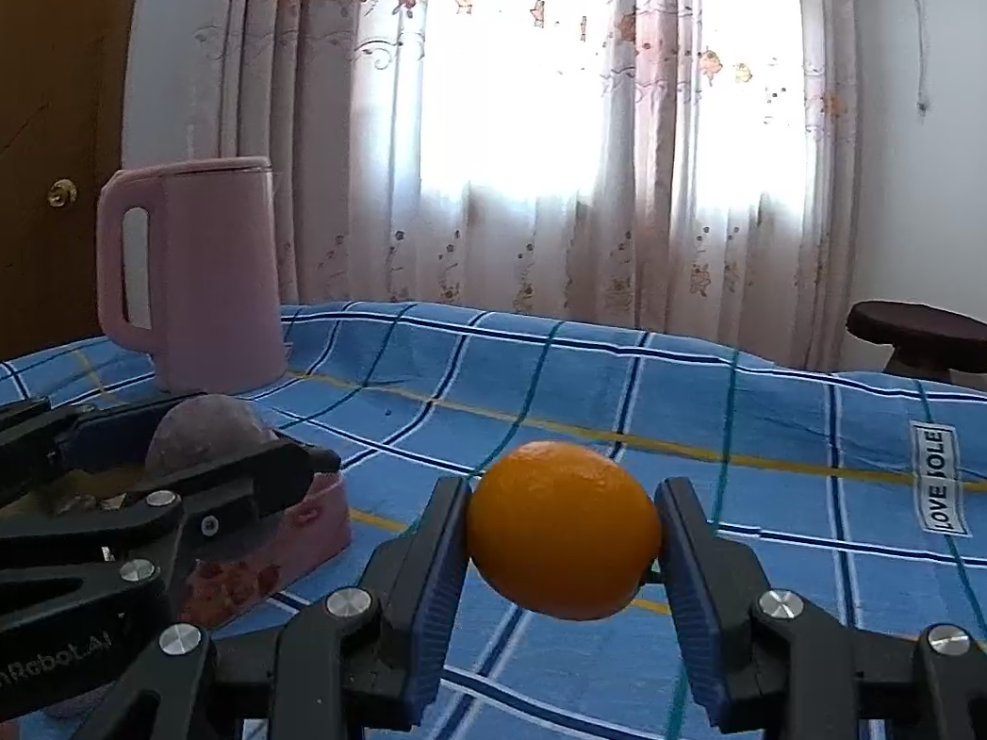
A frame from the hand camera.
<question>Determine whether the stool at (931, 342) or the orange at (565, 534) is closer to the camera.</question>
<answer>The orange</answer>
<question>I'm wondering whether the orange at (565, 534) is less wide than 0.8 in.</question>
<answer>Nope</answer>
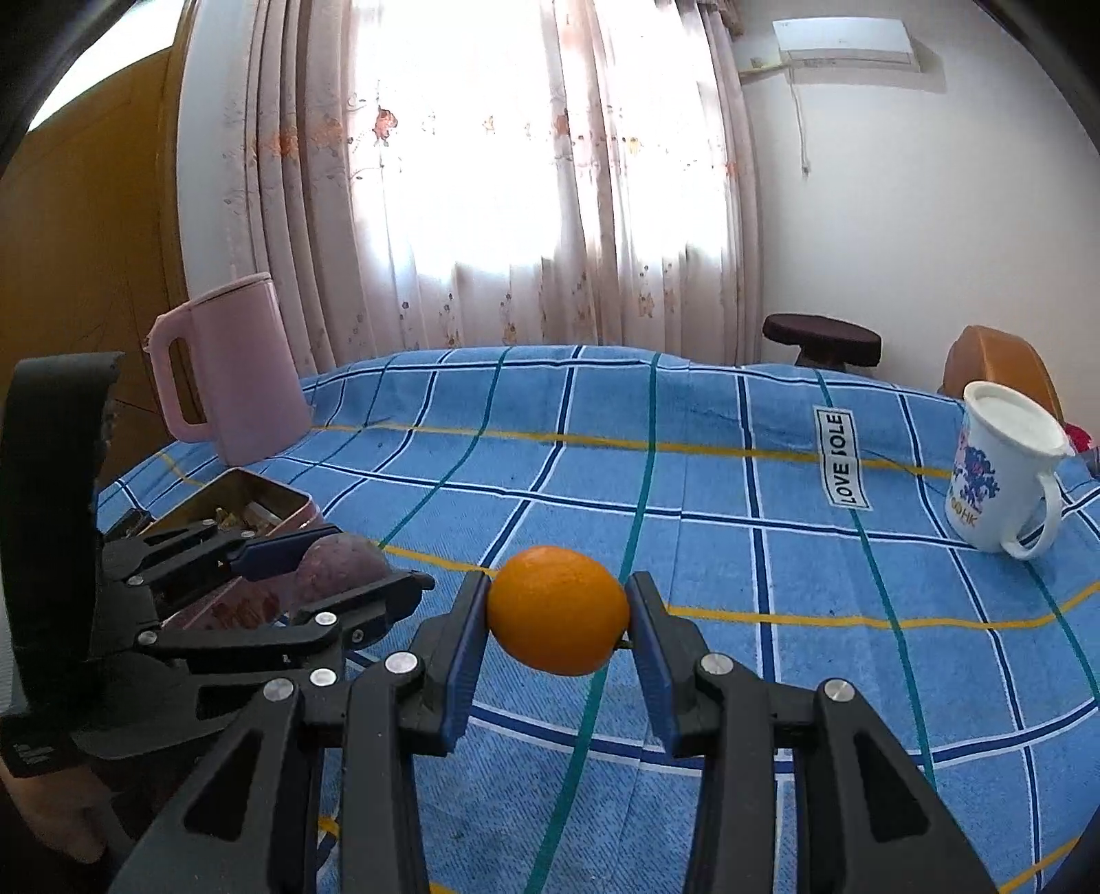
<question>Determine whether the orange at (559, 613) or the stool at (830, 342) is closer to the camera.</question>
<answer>The orange</answer>
